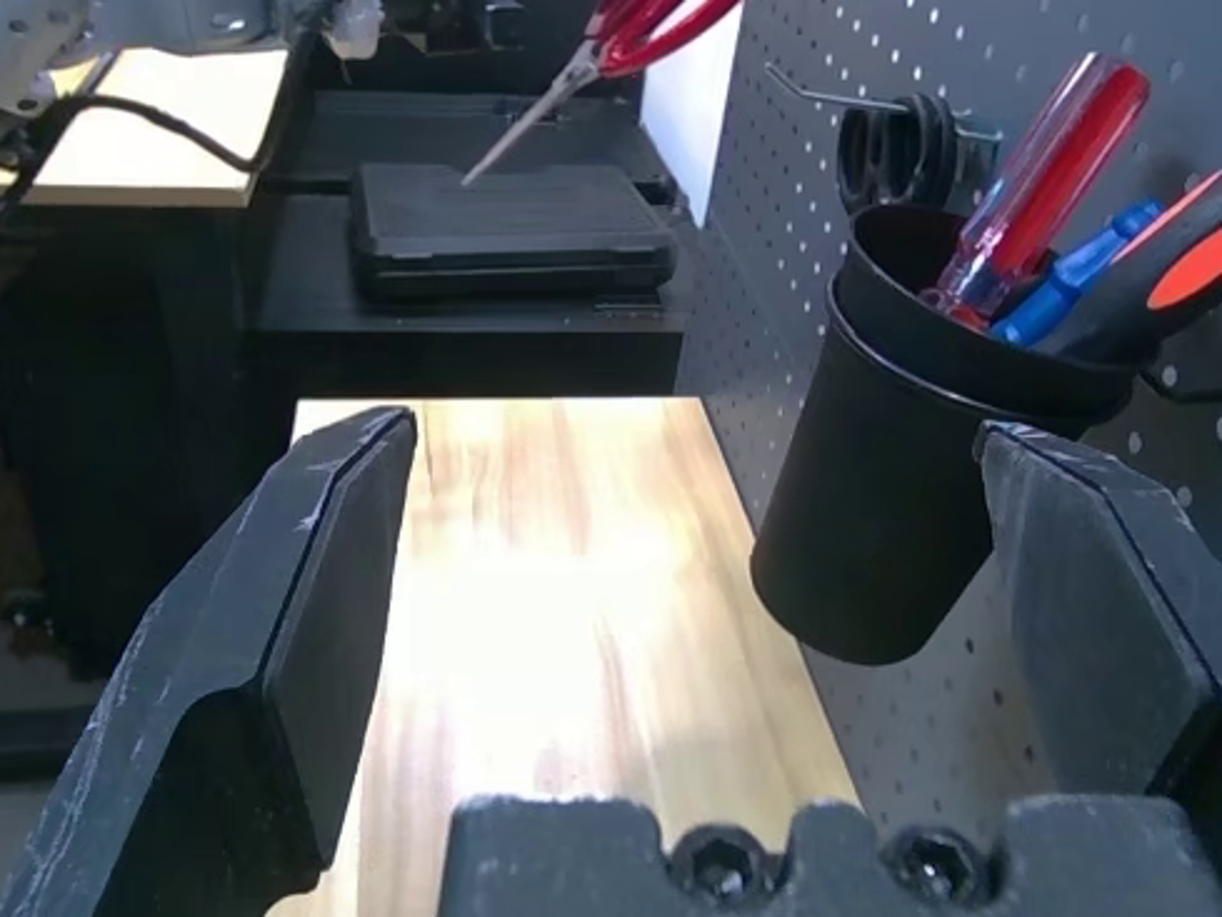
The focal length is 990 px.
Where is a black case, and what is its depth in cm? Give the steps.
Location: (563, 231)
Edge pixels: (353, 232), (668, 232)
Apparent size = 668 − 353 = 315 px
Real size ≈ 33.6 cm
Depth = focal length × real size / apparent size = 990 × 33.6 / 315 = 105.6 cm
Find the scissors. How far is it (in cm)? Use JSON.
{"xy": [623, 33], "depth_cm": 32.8}
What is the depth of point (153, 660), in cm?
8.0
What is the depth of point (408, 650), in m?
0.528
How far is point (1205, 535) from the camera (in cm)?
27.3
